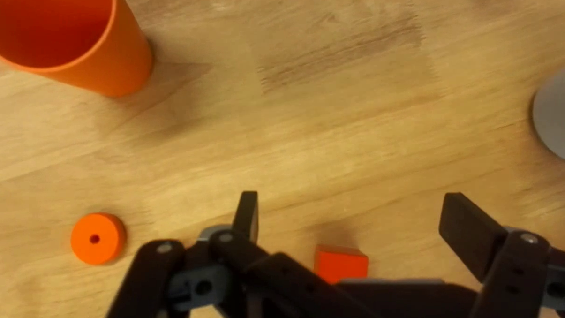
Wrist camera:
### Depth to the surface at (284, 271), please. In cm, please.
9.0

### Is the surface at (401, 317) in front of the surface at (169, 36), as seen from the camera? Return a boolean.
True

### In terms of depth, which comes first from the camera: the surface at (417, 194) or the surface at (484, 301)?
surface at (484, 301)

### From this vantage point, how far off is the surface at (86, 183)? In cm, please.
26.2

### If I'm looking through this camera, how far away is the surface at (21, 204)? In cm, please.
26.0

